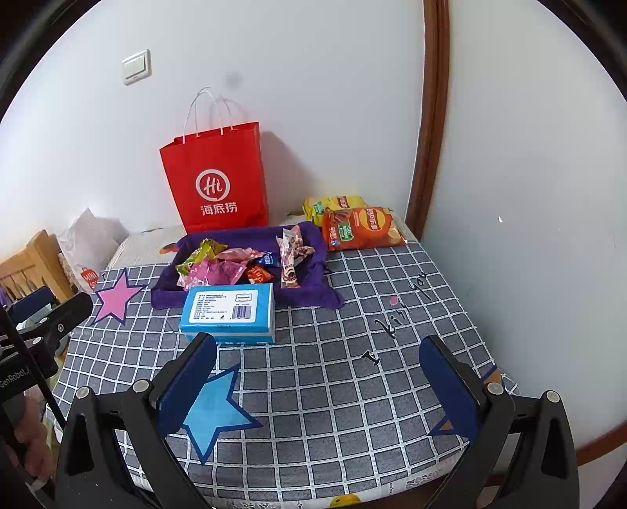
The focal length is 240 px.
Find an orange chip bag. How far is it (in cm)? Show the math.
Location: (364, 227)
Edge pixels: (322, 230), (395, 225)
Apparent span = √((395 - 322)² + (230 - 225)²) = 73 px
Physical span ≈ 17.7 cm
Distance = focal length · physical span / apparent span = 240 · 17.7 / 73 = 58.2 cm
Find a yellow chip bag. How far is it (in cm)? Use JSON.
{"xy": [314, 207], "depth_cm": 60.4}
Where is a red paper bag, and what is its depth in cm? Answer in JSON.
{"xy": [214, 170], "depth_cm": 47.0}
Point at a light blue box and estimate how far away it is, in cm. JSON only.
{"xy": [238, 315], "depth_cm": 35.2}
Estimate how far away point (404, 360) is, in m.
0.346
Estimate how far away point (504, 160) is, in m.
0.362
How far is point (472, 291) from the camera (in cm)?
55.0
